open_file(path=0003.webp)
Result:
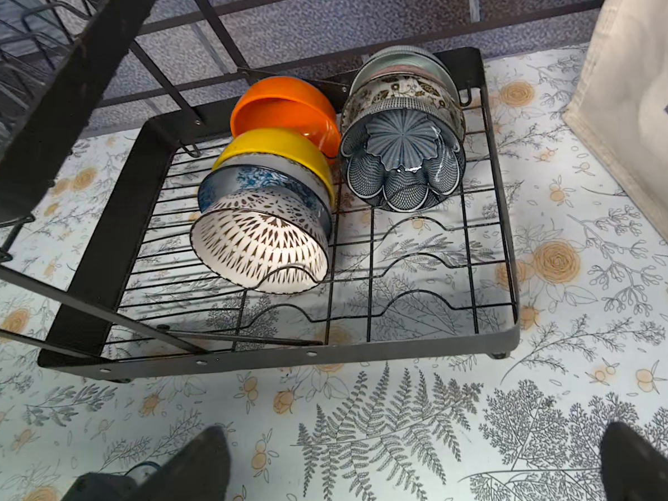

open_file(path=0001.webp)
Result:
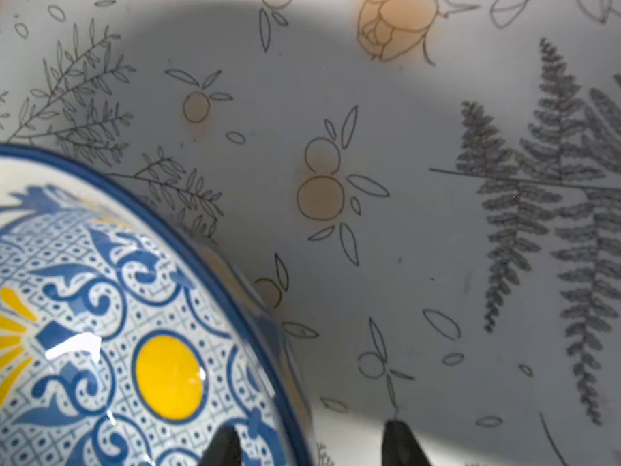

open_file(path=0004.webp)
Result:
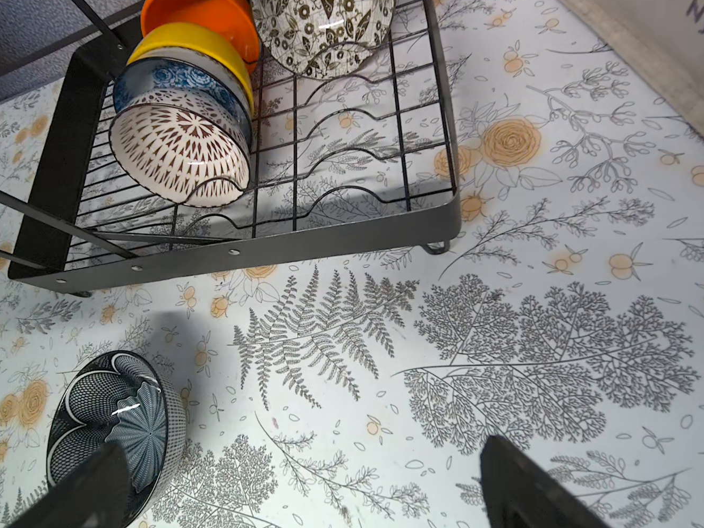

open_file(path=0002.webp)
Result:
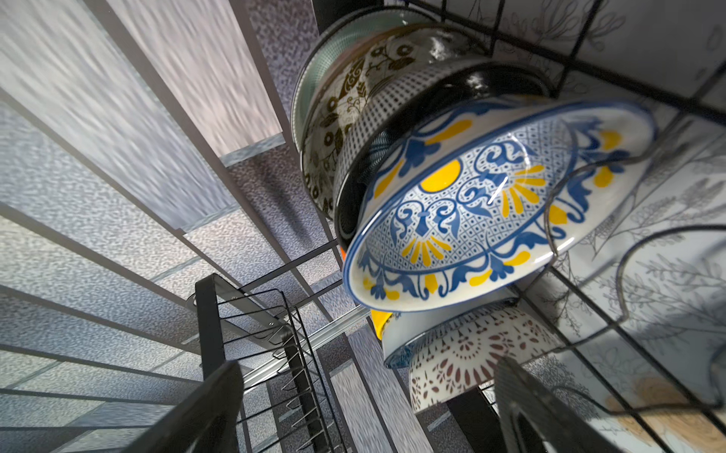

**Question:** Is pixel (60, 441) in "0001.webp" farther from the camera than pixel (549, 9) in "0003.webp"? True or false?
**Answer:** false

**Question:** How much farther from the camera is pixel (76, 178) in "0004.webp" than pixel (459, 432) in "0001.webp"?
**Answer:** 0.256 meters

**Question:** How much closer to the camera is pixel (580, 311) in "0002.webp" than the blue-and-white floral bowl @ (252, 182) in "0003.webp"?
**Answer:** 0.159 meters

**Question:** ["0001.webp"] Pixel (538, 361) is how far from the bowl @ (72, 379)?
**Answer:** about 0.119 meters

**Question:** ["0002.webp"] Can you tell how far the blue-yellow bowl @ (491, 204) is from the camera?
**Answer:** about 0.142 meters

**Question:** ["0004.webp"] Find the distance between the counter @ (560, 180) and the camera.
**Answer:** about 0.269 meters

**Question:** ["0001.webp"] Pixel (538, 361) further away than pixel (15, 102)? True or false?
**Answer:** false

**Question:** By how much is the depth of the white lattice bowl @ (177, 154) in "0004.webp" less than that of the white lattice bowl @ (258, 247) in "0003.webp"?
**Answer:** 0.076 meters

